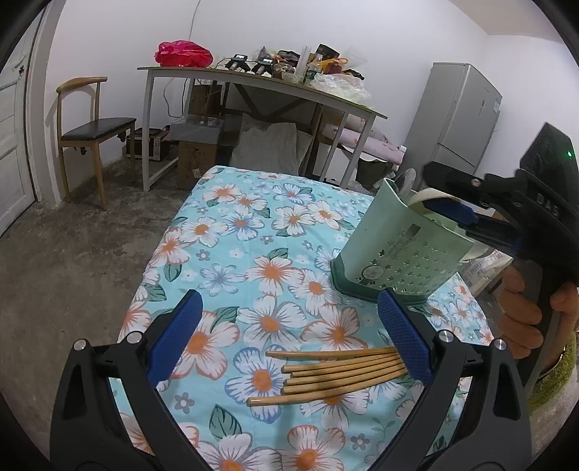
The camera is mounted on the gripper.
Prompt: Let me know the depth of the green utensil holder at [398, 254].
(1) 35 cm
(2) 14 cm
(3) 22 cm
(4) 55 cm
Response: (3)

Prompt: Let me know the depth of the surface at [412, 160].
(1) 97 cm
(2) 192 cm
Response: (2)

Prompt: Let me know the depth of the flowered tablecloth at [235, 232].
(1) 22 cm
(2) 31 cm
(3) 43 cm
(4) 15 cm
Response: (2)

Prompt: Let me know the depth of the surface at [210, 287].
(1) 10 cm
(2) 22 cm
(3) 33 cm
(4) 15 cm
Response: (2)

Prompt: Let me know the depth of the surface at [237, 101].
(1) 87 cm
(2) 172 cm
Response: (2)

